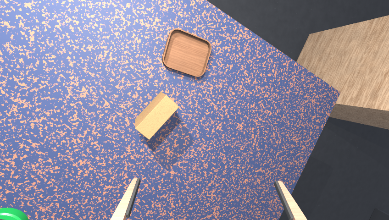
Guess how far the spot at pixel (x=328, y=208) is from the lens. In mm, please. 2058 mm.
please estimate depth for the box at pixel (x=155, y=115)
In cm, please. 39.6 cm.
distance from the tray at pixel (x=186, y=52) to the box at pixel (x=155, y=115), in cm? 18.8 cm.
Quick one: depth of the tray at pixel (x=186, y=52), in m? 0.483 m.
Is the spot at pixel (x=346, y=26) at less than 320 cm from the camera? Yes.
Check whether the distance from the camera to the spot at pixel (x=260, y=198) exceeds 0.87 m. No.
